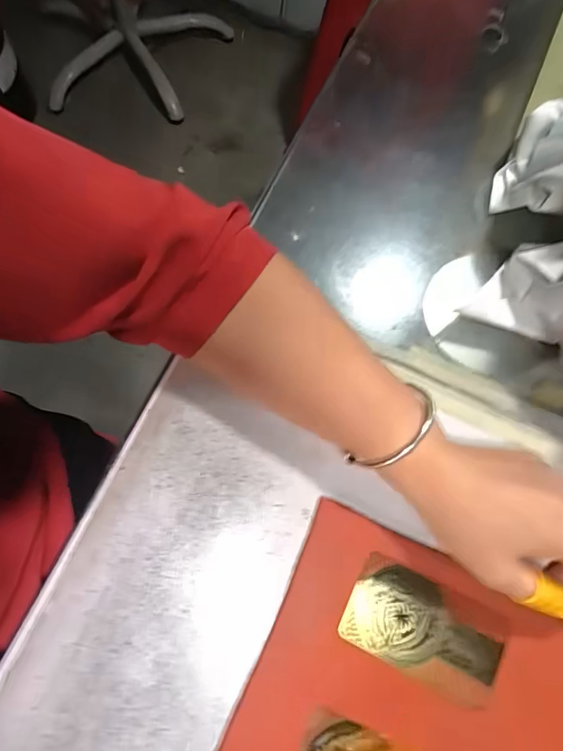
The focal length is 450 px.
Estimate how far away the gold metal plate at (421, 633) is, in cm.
25.1
